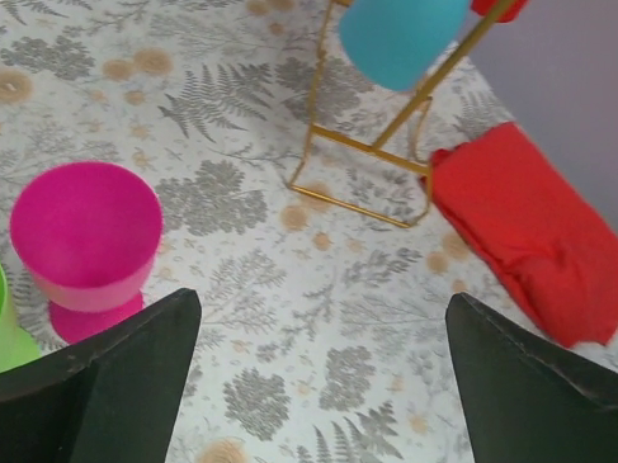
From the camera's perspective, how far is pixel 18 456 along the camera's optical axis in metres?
0.066

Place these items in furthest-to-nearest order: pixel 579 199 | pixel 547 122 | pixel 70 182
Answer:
pixel 547 122, pixel 579 199, pixel 70 182

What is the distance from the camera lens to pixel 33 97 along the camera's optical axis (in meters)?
0.497

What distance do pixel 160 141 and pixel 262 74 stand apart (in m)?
0.164

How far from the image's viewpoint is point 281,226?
52.5 centimetres

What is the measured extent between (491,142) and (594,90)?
0.588 ft

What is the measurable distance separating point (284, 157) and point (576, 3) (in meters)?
0.464

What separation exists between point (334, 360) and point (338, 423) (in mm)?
58

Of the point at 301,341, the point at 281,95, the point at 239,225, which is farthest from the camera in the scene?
the point at 281,95

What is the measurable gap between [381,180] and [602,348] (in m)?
0.351

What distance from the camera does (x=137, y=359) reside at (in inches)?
4.14

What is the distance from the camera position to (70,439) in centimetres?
7.9

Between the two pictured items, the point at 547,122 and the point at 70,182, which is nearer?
the point at 70,182

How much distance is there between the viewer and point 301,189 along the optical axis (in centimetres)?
55.0

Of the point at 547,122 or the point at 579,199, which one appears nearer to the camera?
the point at 579,199

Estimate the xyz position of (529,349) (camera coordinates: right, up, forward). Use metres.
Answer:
(0.044, -0.024, 0.096)

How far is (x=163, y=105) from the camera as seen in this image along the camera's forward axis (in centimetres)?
54.2

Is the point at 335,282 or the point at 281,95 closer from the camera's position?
the point at 335,282

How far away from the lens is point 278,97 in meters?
0.603

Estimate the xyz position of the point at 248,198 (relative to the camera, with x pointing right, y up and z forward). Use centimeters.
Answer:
(-6.4, 3.5, 52.7)

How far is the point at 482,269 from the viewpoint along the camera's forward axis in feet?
1.938

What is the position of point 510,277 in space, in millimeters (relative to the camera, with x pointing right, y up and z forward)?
(244, -55, 585)
